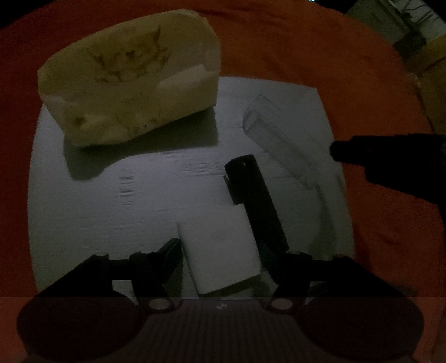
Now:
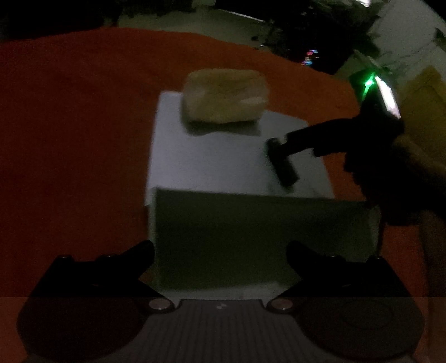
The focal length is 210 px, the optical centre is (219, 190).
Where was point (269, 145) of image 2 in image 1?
[228, 172]
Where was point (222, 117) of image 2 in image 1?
[122, 131]
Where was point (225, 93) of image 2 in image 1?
[115, 80]
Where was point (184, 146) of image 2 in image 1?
[67, 206]
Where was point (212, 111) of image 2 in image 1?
[99, 126]
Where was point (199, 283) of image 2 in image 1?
out of view
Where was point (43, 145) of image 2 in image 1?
out of view
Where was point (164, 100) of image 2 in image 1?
[47, 113]
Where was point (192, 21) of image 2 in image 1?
out of view
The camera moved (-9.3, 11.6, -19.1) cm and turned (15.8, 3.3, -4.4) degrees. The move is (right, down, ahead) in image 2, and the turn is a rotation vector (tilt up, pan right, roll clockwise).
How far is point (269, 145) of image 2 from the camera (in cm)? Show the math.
In image 1: (228, 172)
Lens distortion: small
Without the rotation = (228, 172) rotated by (-15.8, -3.3, 4.4) degrees = (215, 231)
Parallax in y = 231 - 145 = 86 px
Pixels from centre = 231 - 190 = 41 px
Depth = (focal length * move down - pixels from centre * move ahead) / parallax = (210 * 11.6 - 41 * (-19.1)) / 86 = (2436 - (-783.1)) / 86 = 3219.1 / 86 = 37.4 cm
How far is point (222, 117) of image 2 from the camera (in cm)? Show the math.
In image 1: (122, 131)
Lens distortion: too large to triangulate
Estimated depth ~ 35.3 cm
